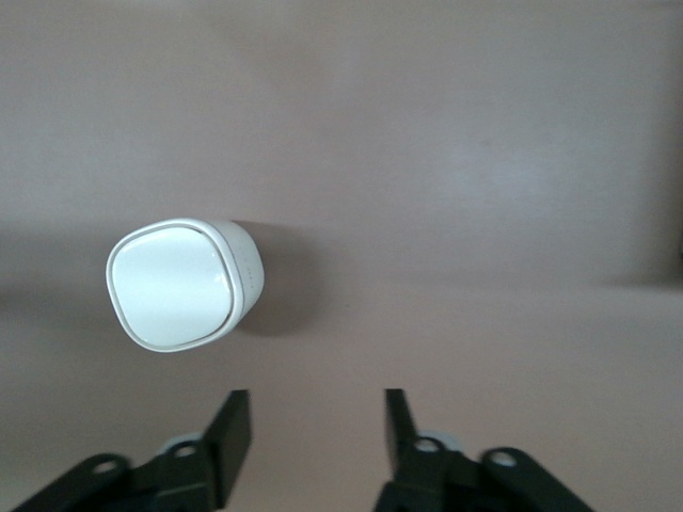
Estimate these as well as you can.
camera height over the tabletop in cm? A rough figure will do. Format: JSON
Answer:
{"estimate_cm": 52}
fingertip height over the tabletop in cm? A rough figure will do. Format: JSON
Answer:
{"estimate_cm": 38}
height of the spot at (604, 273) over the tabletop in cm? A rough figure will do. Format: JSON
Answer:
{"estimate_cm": 0}
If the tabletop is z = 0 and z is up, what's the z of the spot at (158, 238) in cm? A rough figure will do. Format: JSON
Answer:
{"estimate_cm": 13}
